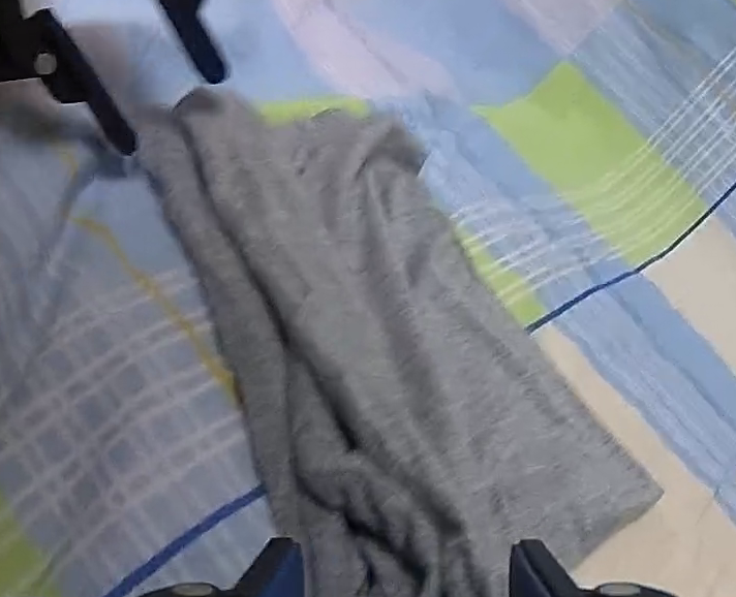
| measured distance the spot at pixel <476, 465> to the spot at pixel <517, 59> (centimetres) | 47 |
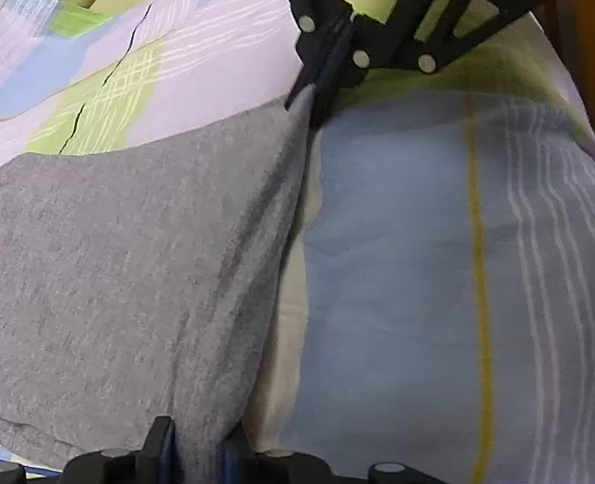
| measured distance the spot at pixel <488, 413> to the spot at pixel <348, 431> (centimetres) | 4 |
